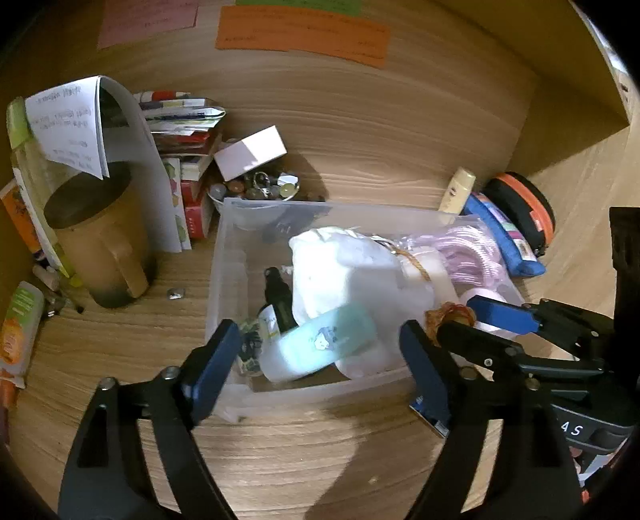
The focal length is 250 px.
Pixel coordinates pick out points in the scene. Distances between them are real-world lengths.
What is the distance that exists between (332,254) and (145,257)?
17.3 cm

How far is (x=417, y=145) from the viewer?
0.326 meters

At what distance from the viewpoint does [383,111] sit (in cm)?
28.4

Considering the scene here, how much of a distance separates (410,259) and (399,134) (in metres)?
0.222

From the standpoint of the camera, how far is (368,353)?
11.3 cm

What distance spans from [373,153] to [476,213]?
193mm

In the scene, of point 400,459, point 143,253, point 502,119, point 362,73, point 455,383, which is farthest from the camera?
point 502,119

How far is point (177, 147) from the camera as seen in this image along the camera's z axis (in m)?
0.172

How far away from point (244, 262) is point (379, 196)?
0.245 m

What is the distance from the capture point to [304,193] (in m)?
0.349

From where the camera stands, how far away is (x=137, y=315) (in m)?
0.178

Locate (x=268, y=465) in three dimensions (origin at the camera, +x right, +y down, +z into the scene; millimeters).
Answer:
(-35, 139, 120)

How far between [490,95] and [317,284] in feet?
1.377

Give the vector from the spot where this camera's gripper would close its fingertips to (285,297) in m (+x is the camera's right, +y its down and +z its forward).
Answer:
(-0.025, -0.007, 0.047)

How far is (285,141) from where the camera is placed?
0.294 meters

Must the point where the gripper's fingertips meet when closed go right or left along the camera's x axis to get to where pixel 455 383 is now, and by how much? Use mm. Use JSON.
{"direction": "right", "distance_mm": 46}

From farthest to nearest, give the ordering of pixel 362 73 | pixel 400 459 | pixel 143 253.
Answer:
pixel 362 73 > pixel 143 253 > pixel 400 459

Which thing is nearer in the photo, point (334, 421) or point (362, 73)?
point (334, 421)

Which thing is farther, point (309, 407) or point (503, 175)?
point (503, 175)

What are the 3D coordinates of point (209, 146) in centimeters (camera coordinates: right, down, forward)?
(-10.3, -10.5, 19.5)

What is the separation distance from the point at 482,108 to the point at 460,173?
0.424ft

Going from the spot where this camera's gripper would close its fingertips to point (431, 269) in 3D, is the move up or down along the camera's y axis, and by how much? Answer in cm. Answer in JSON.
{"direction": "up", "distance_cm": 2.6}

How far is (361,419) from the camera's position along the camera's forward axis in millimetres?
155

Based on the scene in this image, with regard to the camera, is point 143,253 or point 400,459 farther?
point 143,253

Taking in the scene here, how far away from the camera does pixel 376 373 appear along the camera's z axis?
0.363ft

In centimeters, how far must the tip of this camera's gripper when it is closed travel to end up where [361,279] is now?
3.3

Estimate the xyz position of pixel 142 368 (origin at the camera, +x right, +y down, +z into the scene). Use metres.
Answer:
(-0.144, 0.088, 0.147)
